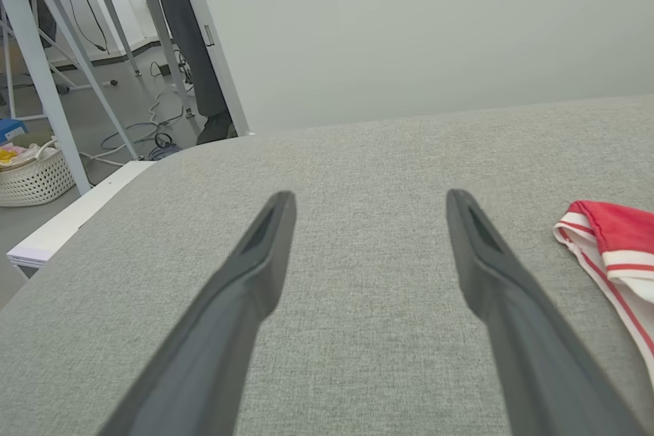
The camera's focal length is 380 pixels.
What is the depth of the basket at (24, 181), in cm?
118.4
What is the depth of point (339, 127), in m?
0.48
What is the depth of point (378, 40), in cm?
65.1
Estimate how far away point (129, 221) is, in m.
0.38
